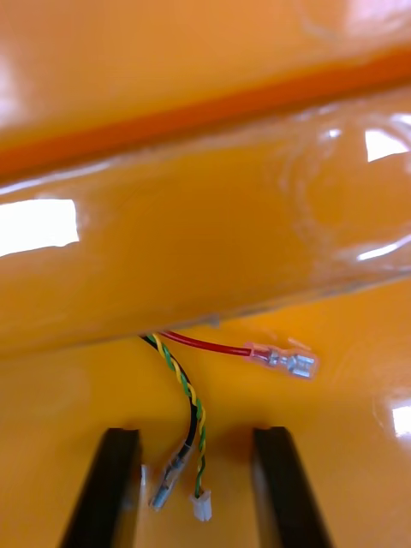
**What's the range from the camera to point <23, 520>, in cm? Tell me briefly.**
About 11.3cm.

**Which one's nearer, point <62, 42> or point <32, 510>? Answer in a sentence.**
It looks like point <62, 42> is nearer.

**How much distance separates the camera from point <371, 327>, in cm? Tell me briefly.**
About 9.9cm from the camera.

**Say whether point <99, 34> is located less than 4cm from the camera that shot this.**
No.

**What's the depth of point <196, 352> in this frame, in cm? Answer in a sentence.**
Point <196, 352> sits about 10.1cm away.

**Find the distance between point <73, 419> and the camera. Use cm. Tell me briefly.**
Close to 10.5cm.

